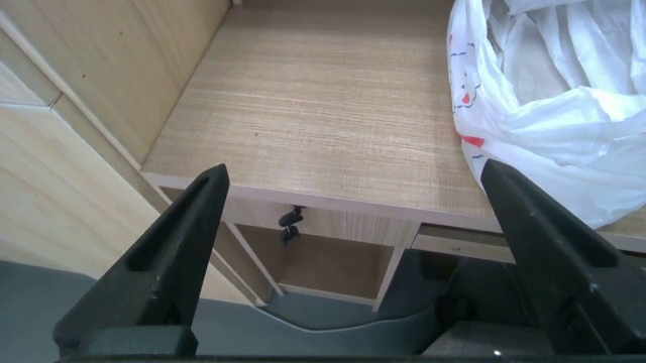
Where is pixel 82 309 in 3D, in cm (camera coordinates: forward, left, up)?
(7.2, 5.0, -2.5)

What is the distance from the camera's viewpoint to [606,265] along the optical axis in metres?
0.08

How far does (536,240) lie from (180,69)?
435mm

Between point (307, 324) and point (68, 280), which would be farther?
point (68, 280)

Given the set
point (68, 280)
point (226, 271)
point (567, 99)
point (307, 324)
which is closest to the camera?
point (567, 99)

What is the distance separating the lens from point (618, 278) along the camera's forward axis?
7.5 cm

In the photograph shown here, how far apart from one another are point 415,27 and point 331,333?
30.70 inches

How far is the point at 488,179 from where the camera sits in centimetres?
12.6

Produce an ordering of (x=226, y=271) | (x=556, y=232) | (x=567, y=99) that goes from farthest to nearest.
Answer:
(x=226, y=271), (x=567, y=99), (x=556, y=232)

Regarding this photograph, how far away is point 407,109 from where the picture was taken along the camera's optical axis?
39.3 cm

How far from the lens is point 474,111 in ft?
0.99

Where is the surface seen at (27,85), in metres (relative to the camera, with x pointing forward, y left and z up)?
(0.253, 0.219, 0.079)

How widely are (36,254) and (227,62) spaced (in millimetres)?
720

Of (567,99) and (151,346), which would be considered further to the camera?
(567,99)

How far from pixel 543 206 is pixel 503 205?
0.049 ft

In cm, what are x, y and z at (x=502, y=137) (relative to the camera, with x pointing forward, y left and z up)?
(27.4, -15.1, 4.3)

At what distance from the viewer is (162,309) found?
0.256 feet

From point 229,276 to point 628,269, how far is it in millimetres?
676

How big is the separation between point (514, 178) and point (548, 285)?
37mm

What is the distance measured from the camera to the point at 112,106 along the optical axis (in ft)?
1.05

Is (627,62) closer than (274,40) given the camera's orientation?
Yes

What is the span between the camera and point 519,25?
443 mm

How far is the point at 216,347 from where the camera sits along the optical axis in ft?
3.05
